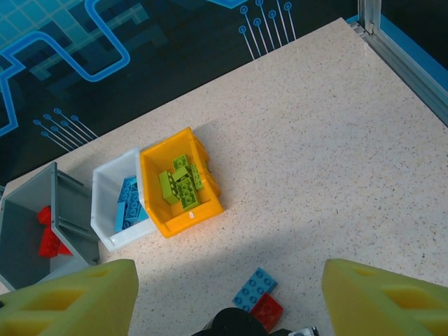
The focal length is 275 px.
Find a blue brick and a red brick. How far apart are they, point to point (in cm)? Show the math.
Blue brick: pixel (255, 288), depth ≈ 39.4 cm
Red brick: pixel (268, 309), depth ≈ 37.3 cm
Difference across the image ≈ 2.5 cm
Depth difference = 39.4 - 37.3 = 2.1 cm
Distance = √(difference across the image² + depth difference²) = √(2.5² + 2.1²) = 3.3 cm
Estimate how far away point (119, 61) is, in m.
0.64
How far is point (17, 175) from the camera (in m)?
0.88
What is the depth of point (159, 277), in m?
0.49
